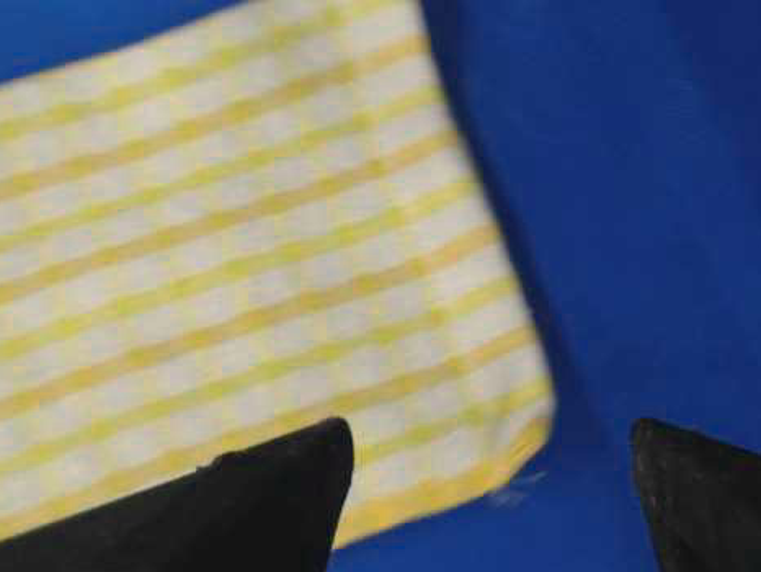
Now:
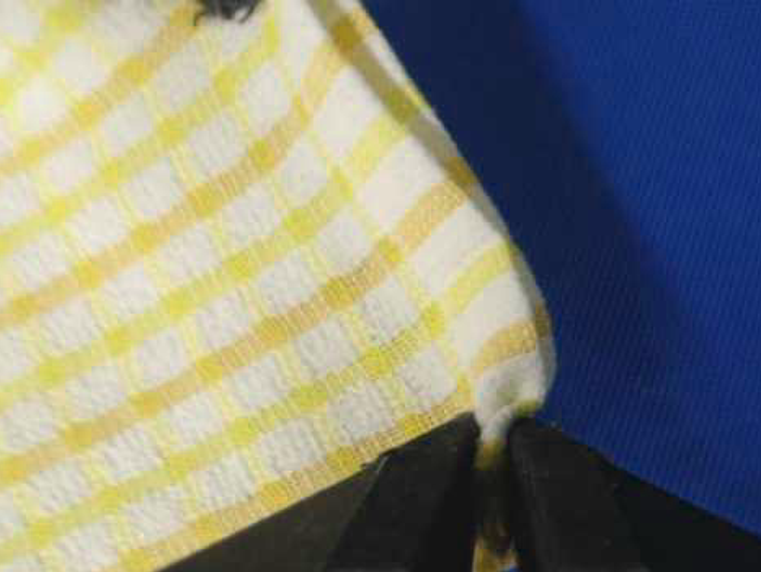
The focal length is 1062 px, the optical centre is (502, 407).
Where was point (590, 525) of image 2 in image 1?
on the gripper
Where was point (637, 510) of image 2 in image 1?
on the gripper
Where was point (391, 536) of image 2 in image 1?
on the gripper
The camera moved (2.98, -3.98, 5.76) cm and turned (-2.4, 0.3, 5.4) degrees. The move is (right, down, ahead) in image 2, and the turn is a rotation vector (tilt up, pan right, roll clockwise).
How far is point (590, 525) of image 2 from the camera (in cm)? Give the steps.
Same point in image 1: it moves with the camera, so can't triangulate
Depth ~ 10.2 cm
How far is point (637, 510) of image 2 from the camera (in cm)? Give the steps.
Same point in image 1: it moves with the camera, so can't triangulate
Depth ~ 10.6 cm
